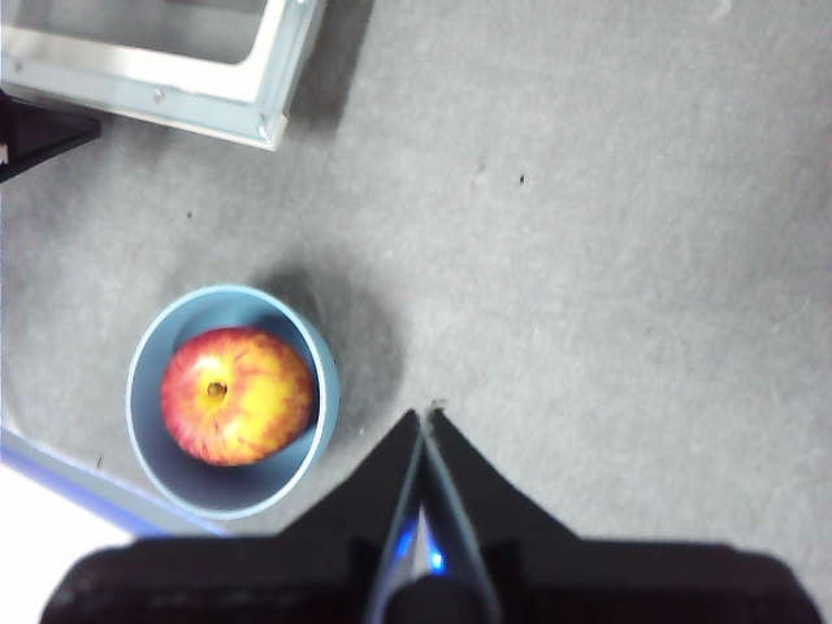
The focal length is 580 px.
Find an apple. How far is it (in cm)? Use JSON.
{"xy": [235, 395], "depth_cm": 29.8}
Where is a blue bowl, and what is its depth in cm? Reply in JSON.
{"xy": [209, 490], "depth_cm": 32.5}
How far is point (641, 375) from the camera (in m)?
0.301
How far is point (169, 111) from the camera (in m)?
0.347
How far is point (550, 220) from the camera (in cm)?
32.1
